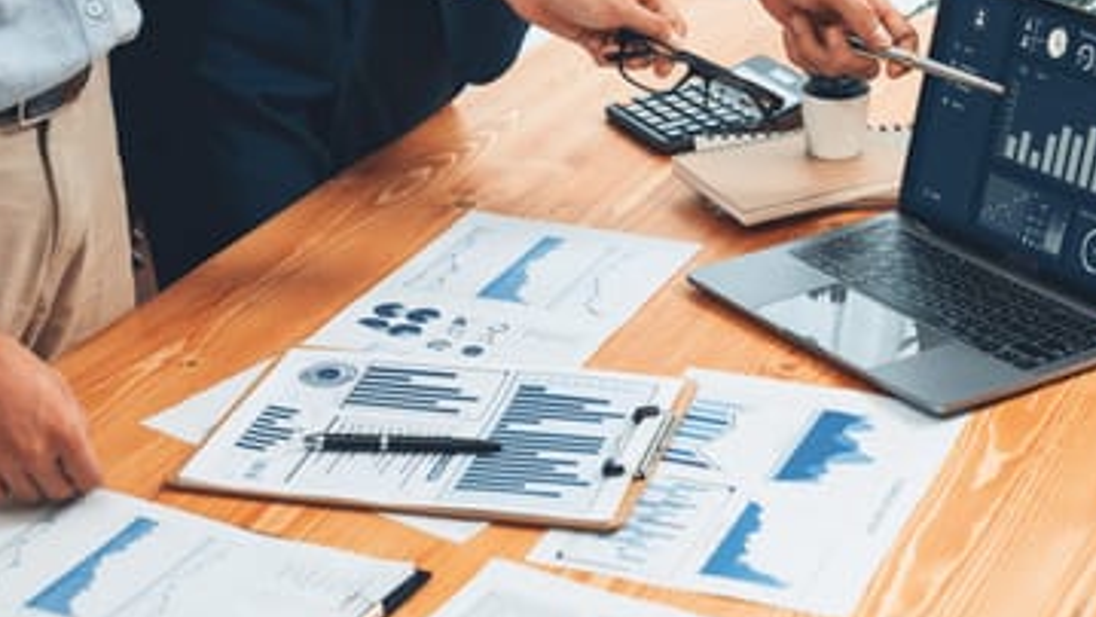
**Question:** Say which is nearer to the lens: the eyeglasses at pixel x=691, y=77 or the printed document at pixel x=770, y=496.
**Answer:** printed document

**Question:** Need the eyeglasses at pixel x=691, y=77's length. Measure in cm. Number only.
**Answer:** 14.2

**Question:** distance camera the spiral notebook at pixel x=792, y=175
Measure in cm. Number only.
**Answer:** 248.8

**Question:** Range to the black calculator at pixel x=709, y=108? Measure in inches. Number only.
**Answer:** 104.2

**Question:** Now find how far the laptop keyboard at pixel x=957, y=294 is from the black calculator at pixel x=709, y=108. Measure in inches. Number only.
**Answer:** 15.7

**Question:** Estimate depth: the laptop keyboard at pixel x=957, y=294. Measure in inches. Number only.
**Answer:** 91.2

